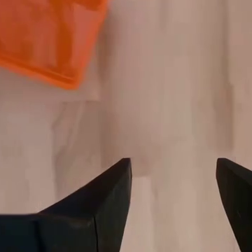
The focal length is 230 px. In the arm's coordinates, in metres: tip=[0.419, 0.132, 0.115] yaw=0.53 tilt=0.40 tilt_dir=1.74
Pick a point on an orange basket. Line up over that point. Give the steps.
Orange basket: at (25, 35)
Where the gripper would land: (150, 148)
Error right in the picture ≈ -0.116 m
Error up in the picture ≈ 0.104 m
Picture right, in the arm's axes = (cos(yaw), sin(yaw)) = (cos(0.53), sin(0.53)) = (0.863, 0.506)
Picture up, in the arm's axes = (-sin(yaw), cos(yaw)) = (-0.506, 0.863)
Move = error right * picture right + error up * picture up = -0.116 * (0.863, 0.506) + 0.104 * (-0.506, 0.863) = (-0.153, 0.031) m
Target = tip + move = (0.419, 0.132) + (-0.153, 0.031) = (0.266, 0.163) m
Distance to move = sqrt((-0.153)^2 + 0.031^2) = 0.156 m
Already lined up (within 0.02 m)? 0.156 >= 0.02, so no
